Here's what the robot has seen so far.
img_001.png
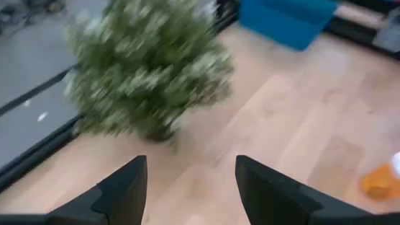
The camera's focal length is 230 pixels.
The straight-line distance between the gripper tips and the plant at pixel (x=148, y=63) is 5.1 inches.
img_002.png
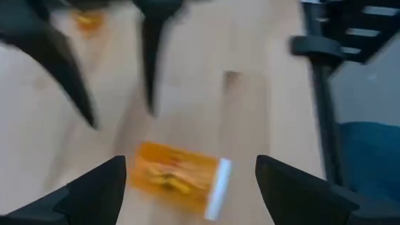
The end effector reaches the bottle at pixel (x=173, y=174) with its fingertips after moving 0.3 inches left, 1.9 inches down and 2.8 inches forward.
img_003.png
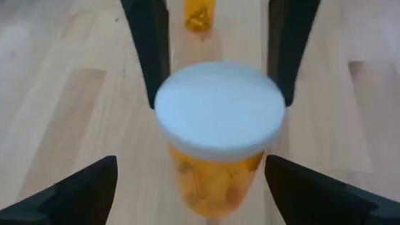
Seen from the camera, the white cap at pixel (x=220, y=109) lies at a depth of 3.1 inches.
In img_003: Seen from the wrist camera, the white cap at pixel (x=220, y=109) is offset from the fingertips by 0.2 inches right.
